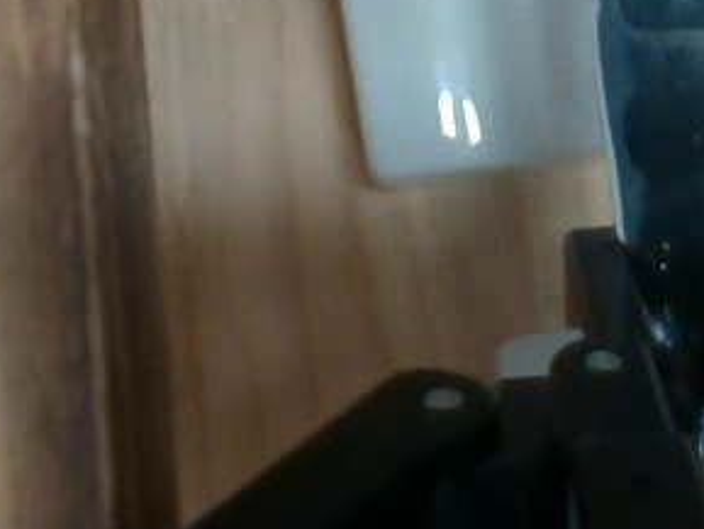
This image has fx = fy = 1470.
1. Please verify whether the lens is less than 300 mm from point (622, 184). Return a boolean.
true
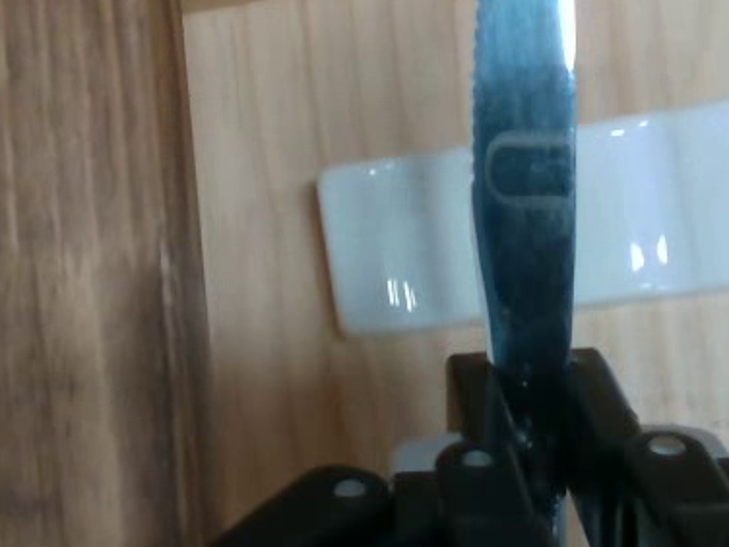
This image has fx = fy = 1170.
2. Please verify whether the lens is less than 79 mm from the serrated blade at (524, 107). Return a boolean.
false
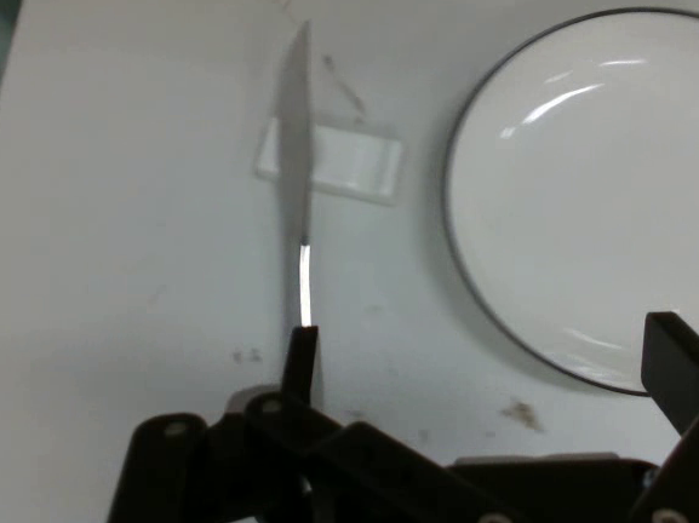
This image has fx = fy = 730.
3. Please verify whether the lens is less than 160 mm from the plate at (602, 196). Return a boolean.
false
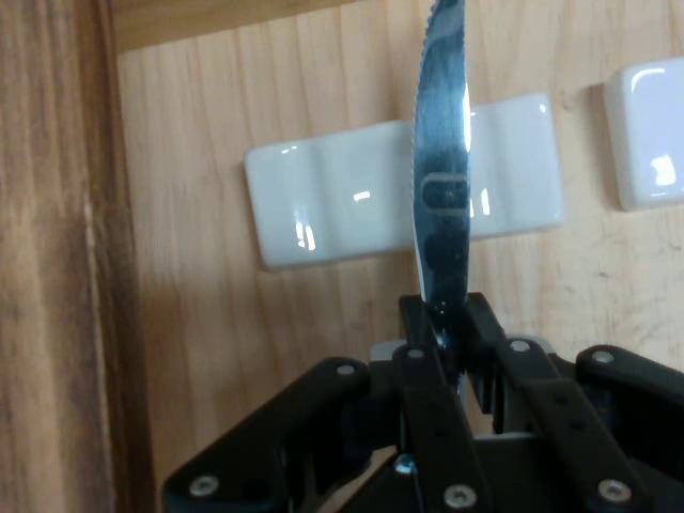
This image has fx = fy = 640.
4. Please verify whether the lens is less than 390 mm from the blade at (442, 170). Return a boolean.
true
